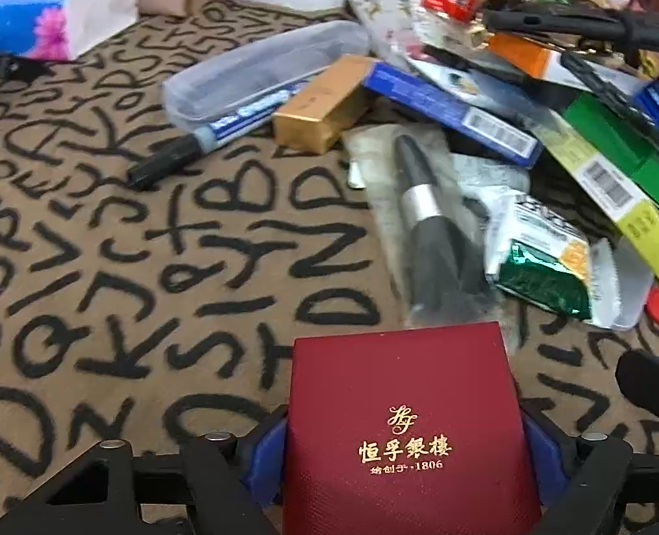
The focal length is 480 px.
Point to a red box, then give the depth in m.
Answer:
[408, 436], 0.115 m

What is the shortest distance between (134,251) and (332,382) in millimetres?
131

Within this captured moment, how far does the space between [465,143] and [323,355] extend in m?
0.209

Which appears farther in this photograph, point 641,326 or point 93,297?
point 641,326

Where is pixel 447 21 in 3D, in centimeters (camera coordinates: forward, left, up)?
(26.8, -6.8, 15.5)

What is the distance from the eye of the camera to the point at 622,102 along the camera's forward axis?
18.3 cm

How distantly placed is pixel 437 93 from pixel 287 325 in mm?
157

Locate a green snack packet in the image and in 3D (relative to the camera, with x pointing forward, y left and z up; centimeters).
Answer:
(544,267), at (19.4, -9.2, 0.1)

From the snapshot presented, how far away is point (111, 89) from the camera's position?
0.976 feet

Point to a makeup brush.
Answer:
(427, 218)

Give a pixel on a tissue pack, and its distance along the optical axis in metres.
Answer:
(54, 11), 0.284 metres

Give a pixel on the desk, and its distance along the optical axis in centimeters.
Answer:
(60, 280), 19.7 centimeters

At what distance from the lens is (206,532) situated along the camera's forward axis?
0.220 ft

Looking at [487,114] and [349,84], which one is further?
[349,84]

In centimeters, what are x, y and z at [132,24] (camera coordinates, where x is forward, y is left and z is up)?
(37.6, 18.6, 22.0)

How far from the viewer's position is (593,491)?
6.8 centimetres

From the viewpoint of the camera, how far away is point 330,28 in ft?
1.056

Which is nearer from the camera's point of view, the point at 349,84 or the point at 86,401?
the point at 86,401

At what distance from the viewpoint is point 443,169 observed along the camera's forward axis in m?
0.257

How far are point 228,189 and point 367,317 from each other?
102 mm

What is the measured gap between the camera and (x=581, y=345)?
204 millimetres

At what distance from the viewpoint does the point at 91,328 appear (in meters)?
0.183
